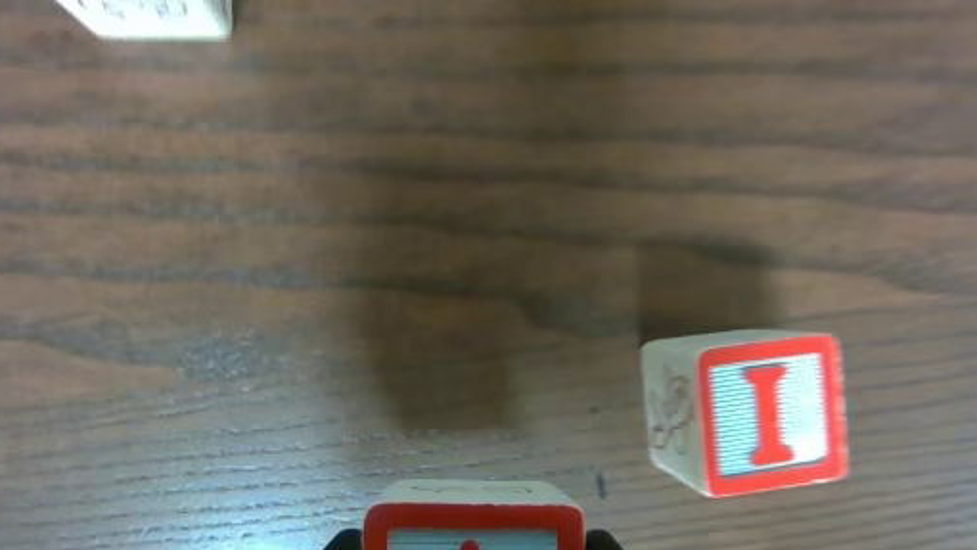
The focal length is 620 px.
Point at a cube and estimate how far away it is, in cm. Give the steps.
Pixel: (742, 386)
Opposite edges: (649, 421), (843, 402)
Apparent span = sqrt((843 - 649)**2 + (421 - 402)**2) = 195 px
Physical span ~ 4.0 cm
Distance from the camera = focal length * physical span / apparent span = 620 * 4.0 / 195 = 12.7 cm
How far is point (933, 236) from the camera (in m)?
0.15
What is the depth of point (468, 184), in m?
0.14
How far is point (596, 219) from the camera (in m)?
0.15
